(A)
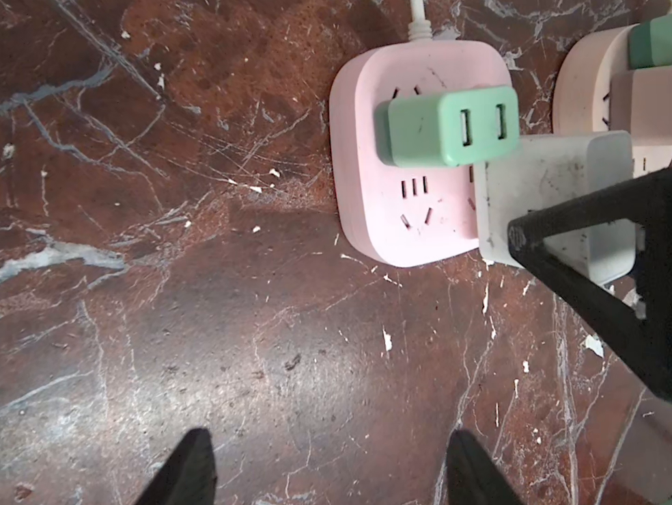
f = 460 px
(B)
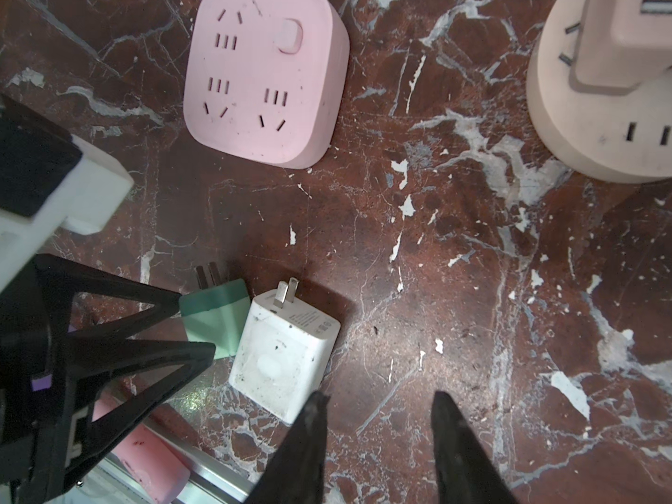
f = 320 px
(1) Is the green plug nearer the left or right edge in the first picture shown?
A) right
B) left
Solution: A) right
